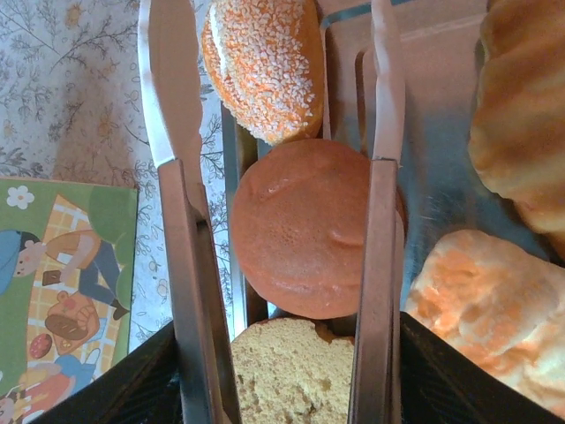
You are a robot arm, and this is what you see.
Sorting the image centre and the tray at <446, 198> by x descending, which comes first, the object or the centre?
a: the object
b: the centre
=> a
Which way should the wrist camera pan, right or left, to bring the tray at <446, 198> to the middle of the image?
a: left
b: right
=> b
